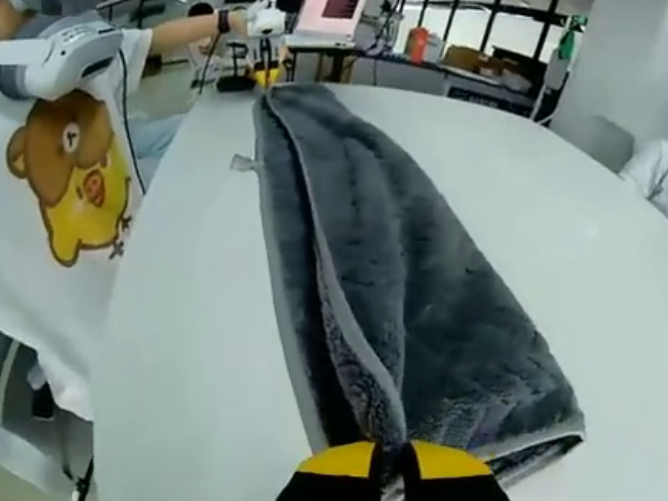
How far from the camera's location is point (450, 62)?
2586 millimetres

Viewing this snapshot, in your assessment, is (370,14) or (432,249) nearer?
(432,249)

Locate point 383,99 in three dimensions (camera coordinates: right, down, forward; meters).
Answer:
(0.111, -0.395, 0.771)

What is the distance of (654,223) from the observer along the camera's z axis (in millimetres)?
489

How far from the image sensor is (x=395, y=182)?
0.332 metres

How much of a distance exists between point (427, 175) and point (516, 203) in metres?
0.135

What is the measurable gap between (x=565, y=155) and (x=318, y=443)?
3.104ft

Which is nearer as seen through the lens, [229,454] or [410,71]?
[229,454]

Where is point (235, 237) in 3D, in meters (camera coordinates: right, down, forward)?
(-0.085, -0.012, 0.272)

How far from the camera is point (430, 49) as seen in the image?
223.7 cm

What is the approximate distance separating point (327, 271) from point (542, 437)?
164mm

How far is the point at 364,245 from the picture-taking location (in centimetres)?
23.8

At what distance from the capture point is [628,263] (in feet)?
1.037

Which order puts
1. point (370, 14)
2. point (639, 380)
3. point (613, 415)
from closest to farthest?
point (613, 415), point (639, 380), point (370, 14)

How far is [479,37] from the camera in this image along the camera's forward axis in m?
3.612

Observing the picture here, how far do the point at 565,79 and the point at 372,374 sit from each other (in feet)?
9.758

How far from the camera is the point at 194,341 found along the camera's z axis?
0.187 m

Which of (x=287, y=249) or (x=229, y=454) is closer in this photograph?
(x=229, y=454)

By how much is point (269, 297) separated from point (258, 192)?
148 millimetres

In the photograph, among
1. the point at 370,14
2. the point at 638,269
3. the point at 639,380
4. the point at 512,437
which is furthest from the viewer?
the point at 370,14

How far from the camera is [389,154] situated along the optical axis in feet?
1.301

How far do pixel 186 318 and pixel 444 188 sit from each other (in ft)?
1.069

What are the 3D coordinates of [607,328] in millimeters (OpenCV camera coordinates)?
(254, 68, 218)
